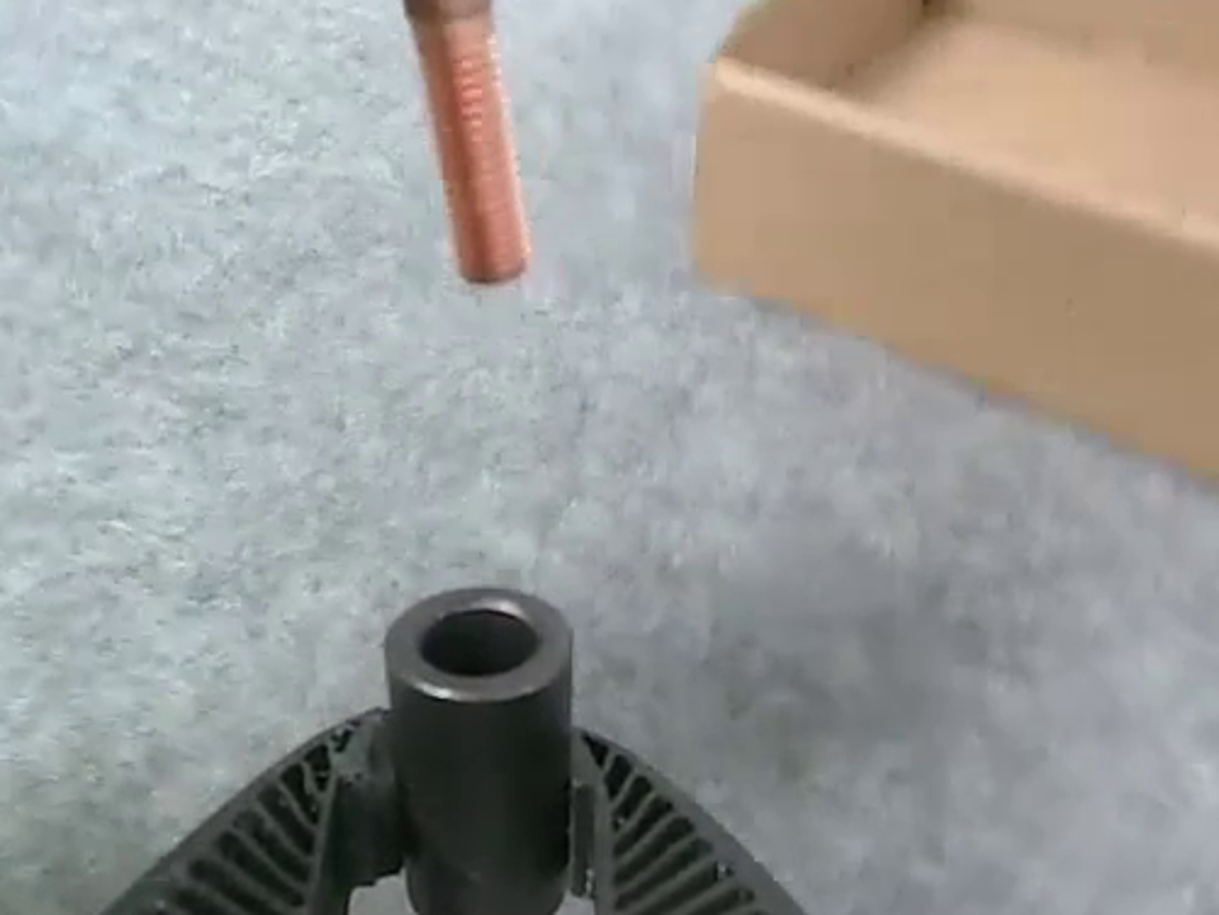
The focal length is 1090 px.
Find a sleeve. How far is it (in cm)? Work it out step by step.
Pixel: (475, 755)
Endpoints: (392, 769), (570, 760)
Apparent size = √((570 - 392)² + (769 - 760)²) = 178 px
Actual size ≈ 1.9 cm
Distance = focal length × actual size / apparent size = 1090 × 1.9 / 178 = 11.6 cm
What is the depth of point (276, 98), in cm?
42.0
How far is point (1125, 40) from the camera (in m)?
0.401
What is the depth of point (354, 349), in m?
0.339
